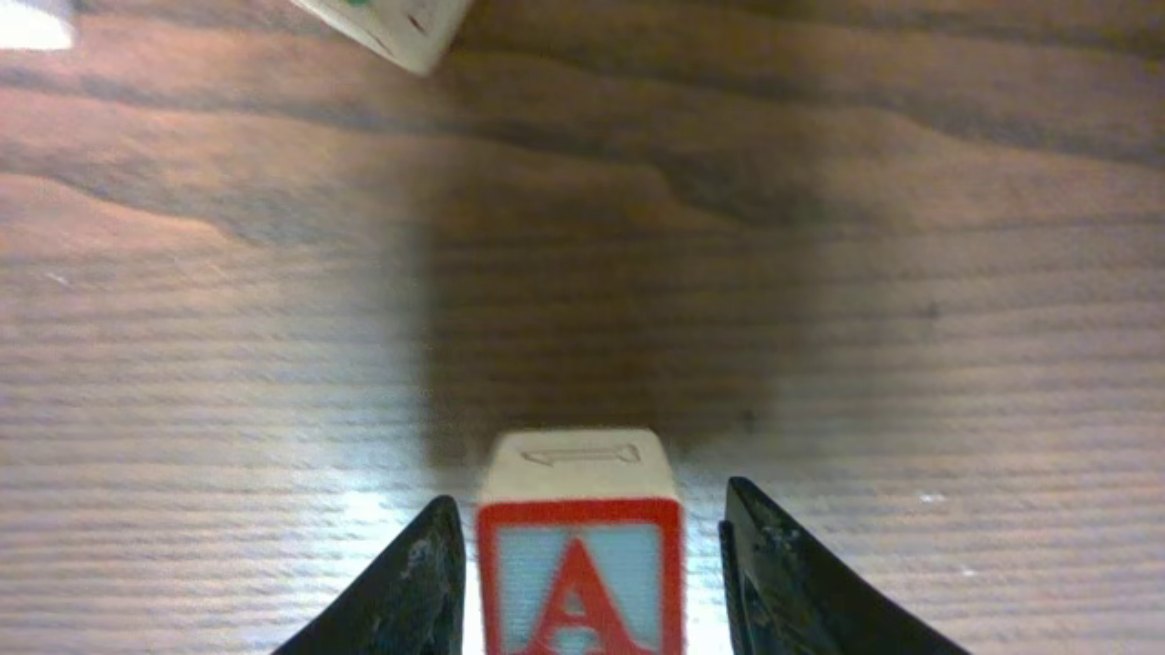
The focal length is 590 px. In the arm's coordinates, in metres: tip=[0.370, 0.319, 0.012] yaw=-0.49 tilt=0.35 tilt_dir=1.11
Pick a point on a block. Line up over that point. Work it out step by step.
Block: at (579, 512)
Where the gripper would land: (575, 541)
Error right in the picture ≈ 0.000 m
Error up in the picture ≈ 0.010 m
Picture right, in the arm's axes = (cos(yaw), sin(yaw)) = (cos(-0.49), sin(-0.49)) = (0.882, -0.471)
Picture up, in the arm's axes = (-sin(yaw), cos(yaw)) = (0.471, 0.882)
Move = error right × picture right + error up × picture up = 0.000 × (0.882, -0.471) + 0.010 × (0.471, 0.882) = (0.005, 0.009) m
Goal = tip + move = (0.370, 0.319) + (0.005, 0.009) = (0.375, 0.328) m
Length of the move = √(0.005² + 0.009²) = 0.010 m
Lined up already (within 0.02 m)? 0.010 < 0.02, so yes
